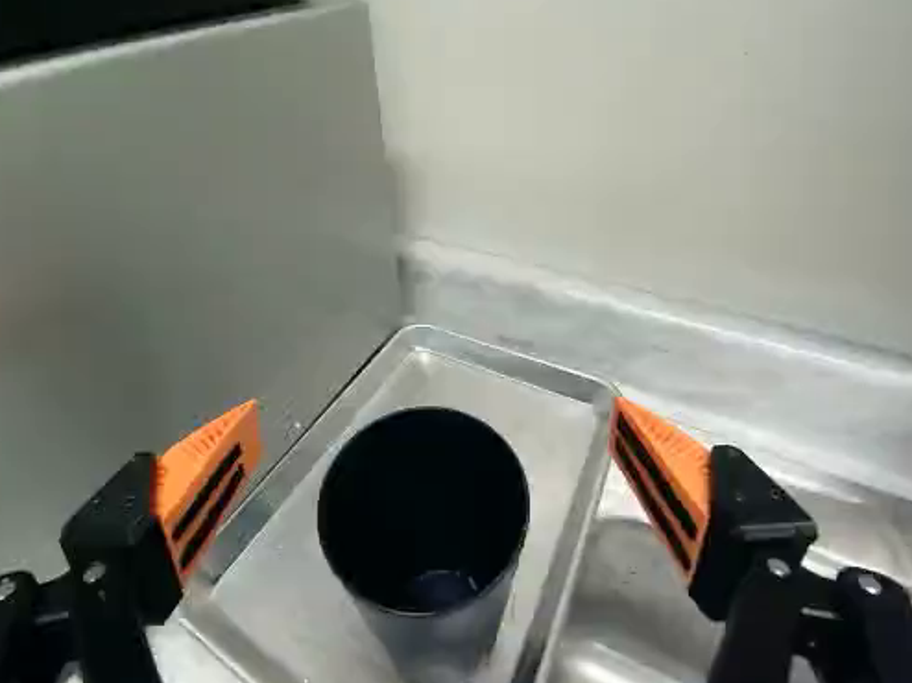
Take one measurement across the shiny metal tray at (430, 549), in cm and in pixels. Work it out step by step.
True size: about 23.8 cm
Endpoints: (253, 492), (568, 594)
Size in pixels = sqrt((568 - 253)^2 + (594 - 492)^2) = 331 px
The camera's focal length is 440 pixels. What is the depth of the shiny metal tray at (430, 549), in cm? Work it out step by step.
Depth = focal length * true size / size in pixels = 440 * 23.8 / 331 = 31.6 cm
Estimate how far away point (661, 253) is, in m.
0.372
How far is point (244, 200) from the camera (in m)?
0.255
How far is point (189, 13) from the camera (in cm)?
22.9
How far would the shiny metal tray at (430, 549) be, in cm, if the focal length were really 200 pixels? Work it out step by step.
Depth = focal length * true size / size in pixels = 200 * 23.8 / 331 = 14.4 cm
